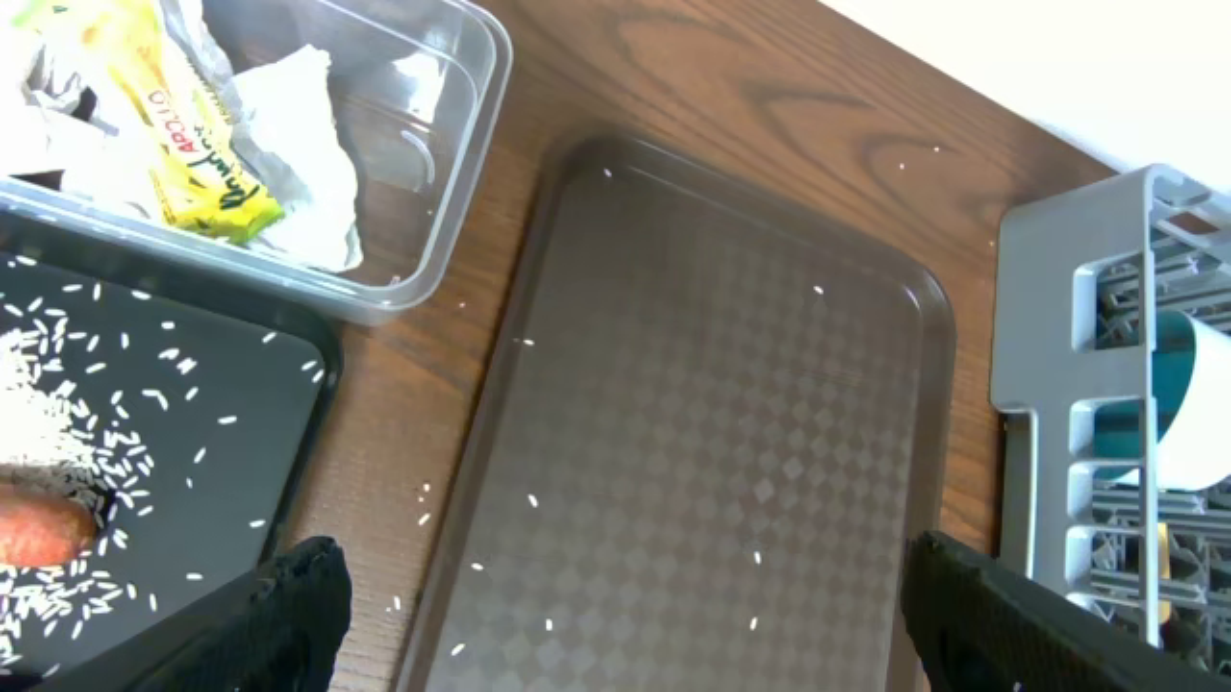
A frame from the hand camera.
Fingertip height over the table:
23 cm.
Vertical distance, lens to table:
33 cm.
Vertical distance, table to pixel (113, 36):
4 cm.
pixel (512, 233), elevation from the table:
0 cm.
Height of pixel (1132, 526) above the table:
9 cm.
